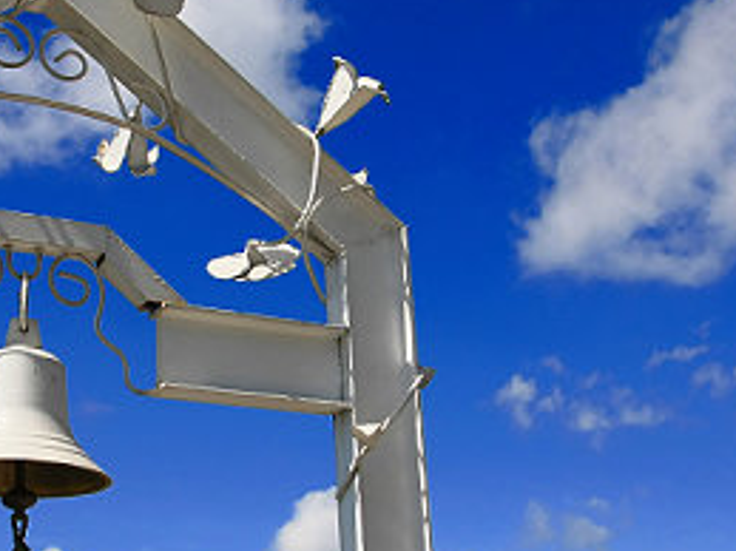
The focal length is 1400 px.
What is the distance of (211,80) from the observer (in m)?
3.28

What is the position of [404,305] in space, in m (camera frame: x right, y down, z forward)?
(0.09, 0.07, 3.37)

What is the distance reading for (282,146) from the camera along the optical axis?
334 cm

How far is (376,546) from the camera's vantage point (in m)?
3.15

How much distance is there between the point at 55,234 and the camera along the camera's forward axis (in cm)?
309

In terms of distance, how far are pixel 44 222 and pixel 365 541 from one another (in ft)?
3.33

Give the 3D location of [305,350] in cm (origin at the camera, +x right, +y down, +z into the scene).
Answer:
(-15, 18, 327)

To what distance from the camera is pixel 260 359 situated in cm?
322

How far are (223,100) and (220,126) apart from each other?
67 mm

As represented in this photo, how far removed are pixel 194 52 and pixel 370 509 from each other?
113 centimetres

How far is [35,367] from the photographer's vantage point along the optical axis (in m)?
2.98

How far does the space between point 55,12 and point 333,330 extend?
0.97 metres

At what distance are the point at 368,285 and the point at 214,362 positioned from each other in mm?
436

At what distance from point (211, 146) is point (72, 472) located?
0.83 meters

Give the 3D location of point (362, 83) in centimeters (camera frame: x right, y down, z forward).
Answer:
(-2, -45, 329)

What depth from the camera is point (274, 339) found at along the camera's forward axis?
10.6 feet

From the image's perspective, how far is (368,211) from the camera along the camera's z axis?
340 centimetres

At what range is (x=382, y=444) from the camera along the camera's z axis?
10.6 ft
